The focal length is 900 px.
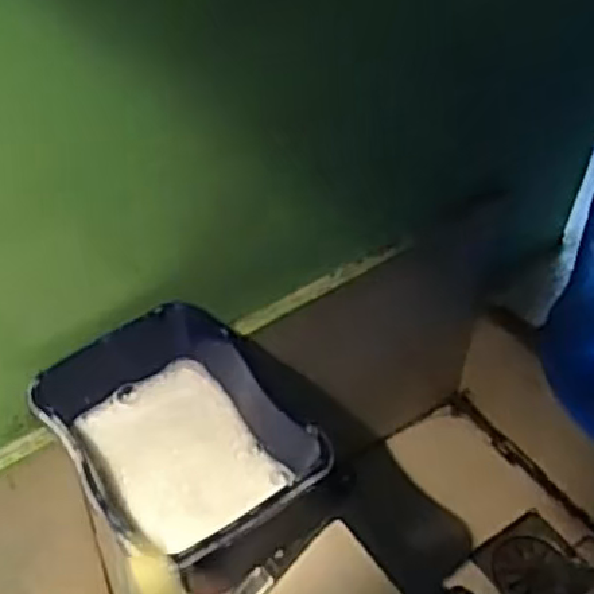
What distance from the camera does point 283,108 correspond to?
0.715m

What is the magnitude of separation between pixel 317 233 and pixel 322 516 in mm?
266

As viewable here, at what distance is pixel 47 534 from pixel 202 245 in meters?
0.446

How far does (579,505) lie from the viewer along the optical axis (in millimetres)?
1100

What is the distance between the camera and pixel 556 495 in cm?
113.7

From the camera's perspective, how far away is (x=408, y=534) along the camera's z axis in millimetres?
1047

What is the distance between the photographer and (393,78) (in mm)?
815

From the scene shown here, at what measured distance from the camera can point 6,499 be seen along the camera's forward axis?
37.69 inches

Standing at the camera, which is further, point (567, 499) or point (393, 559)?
point (567, 499)

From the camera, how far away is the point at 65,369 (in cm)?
69.6

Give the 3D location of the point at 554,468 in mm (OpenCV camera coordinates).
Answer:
(306, 207, 1126)

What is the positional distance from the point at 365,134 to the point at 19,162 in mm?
344

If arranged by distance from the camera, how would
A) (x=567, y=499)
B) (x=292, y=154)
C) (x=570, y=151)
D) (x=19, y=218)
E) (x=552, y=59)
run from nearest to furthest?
(x=19, y=218) < (x=292, y=154) < (x=552, y=59) < (x=570, y=151) < (x=567, y=499)

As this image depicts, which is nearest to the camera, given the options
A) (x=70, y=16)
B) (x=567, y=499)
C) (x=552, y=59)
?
(x=70, y=16)

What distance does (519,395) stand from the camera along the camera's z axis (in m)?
1.133

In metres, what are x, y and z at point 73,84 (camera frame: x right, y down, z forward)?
(-0.144, -0.137, 0.567)

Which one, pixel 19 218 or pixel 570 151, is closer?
pixel 19 218

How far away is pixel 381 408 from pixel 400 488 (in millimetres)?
98

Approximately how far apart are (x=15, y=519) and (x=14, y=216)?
492mm

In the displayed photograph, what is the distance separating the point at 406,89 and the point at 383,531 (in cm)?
49.1

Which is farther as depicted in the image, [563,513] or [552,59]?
[563,513]

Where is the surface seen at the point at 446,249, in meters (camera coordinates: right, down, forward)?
(0.158, -0.050, 1.000)

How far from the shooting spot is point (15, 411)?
2.301 feet
